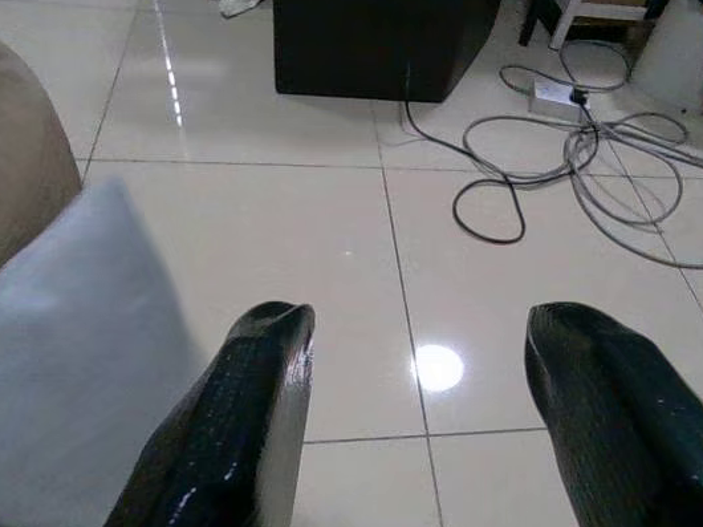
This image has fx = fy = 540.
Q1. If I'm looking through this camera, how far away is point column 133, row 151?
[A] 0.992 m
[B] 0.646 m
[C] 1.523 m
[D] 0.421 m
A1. A

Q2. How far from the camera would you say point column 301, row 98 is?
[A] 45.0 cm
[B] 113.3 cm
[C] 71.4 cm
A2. B

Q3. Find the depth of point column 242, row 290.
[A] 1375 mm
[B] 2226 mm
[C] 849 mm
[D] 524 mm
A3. C

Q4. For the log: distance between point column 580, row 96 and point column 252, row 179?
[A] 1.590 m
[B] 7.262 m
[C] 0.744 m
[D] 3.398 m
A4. C

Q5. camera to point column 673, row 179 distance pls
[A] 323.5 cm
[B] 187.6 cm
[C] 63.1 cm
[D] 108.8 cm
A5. D

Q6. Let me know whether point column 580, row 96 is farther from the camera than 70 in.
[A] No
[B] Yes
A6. A

